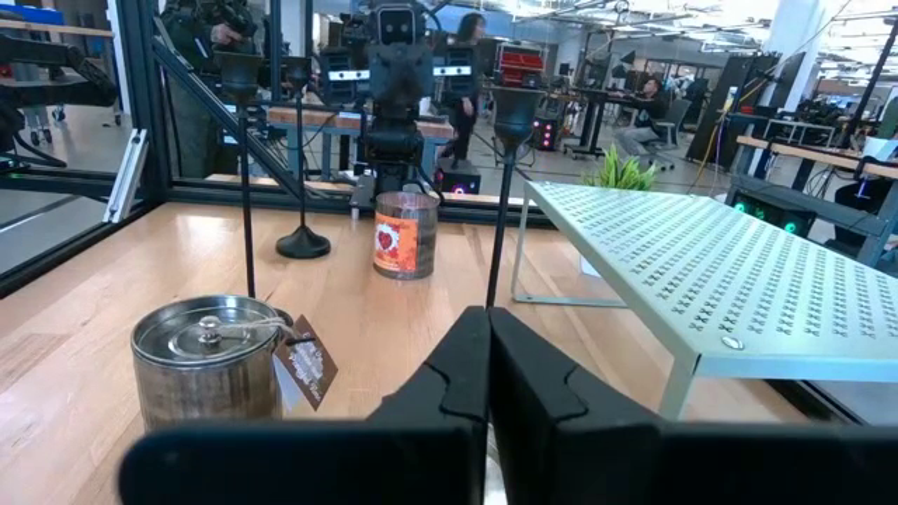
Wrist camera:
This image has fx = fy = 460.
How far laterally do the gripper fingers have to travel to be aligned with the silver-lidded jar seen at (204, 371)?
13.4 cm left
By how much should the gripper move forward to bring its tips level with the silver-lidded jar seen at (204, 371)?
9.8 cm
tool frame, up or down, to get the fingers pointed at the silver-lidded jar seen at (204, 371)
down
